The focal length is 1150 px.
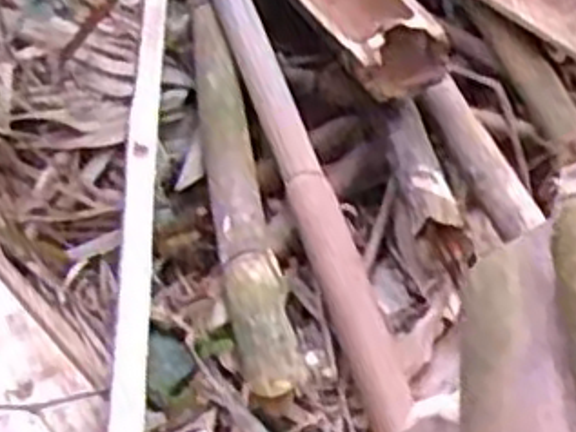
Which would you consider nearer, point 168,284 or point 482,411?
point 482,411

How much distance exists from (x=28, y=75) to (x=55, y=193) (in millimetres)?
143

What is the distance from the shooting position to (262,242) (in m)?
0.912

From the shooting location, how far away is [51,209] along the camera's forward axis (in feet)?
3.153

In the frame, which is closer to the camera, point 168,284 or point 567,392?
point 567,392

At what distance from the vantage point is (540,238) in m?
0.594

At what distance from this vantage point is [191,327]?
86.7cm

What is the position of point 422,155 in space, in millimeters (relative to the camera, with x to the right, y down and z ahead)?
(111, -50, 958)

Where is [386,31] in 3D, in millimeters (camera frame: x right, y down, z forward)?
(81, -153, 957)

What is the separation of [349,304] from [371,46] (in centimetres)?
21.5

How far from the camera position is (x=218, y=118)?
3.346 feet

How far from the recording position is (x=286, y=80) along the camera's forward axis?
110.8 centimetres

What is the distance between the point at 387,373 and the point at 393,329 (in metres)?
0.039

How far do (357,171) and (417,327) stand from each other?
198mm

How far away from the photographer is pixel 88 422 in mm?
807

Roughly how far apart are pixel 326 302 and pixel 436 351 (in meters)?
0.099

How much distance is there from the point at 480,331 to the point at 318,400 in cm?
27.8

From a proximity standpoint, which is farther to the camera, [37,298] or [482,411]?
[37,298]

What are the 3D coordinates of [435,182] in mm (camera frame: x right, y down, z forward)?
(121, -28, 952)

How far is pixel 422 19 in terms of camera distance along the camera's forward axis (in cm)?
97.6

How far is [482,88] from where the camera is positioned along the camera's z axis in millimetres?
1109
